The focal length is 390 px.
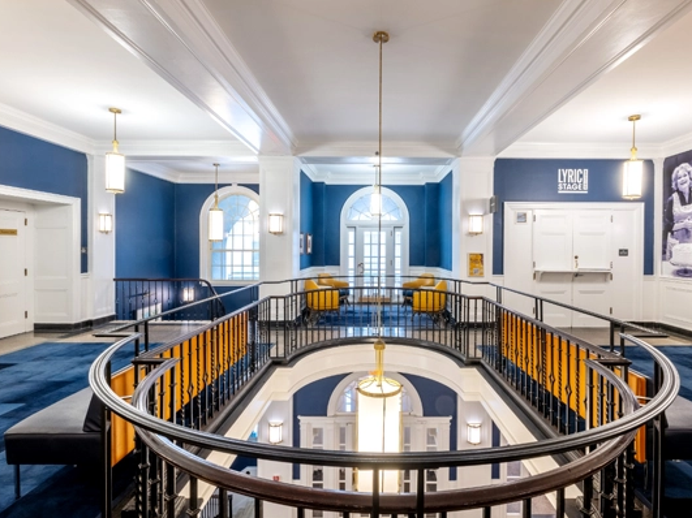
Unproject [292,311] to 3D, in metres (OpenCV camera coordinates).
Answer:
(-1.00, 0.99, 7.38)

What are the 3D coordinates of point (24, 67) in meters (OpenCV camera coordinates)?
(-3.54, -2.12, 4.37)

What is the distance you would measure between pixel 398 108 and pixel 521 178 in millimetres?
3431

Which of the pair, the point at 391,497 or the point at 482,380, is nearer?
the point at 391,497

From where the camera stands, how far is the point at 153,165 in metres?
9.76

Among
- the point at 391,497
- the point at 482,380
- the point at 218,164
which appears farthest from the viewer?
the point at 218,164

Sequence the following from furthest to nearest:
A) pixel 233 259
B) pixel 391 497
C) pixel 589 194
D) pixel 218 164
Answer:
1. pixel 233 259
2. pixel 218 164
3. pixel 589 194
4. pixel 391 497

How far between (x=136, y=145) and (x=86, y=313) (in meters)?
3.29

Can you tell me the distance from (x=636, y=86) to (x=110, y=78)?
626cm

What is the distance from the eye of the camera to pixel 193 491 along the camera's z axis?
1492 mm

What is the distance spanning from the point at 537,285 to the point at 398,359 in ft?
10.7

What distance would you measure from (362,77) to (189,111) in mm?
2831

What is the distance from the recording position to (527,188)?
7392 millimetres

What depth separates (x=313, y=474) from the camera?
8167mm

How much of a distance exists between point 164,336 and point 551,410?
580 cm

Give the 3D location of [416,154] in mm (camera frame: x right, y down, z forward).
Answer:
(1319, -1960, 7140)

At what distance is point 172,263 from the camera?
11.2 meters

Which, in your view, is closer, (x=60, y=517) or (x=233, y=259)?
(x=60, y=517)

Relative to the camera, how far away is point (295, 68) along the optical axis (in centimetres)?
423

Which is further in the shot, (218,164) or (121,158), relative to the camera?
(218,164)

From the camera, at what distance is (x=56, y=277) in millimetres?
7267

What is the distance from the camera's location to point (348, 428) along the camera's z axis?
26.6 ft

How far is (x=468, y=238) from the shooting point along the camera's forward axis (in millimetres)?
7188
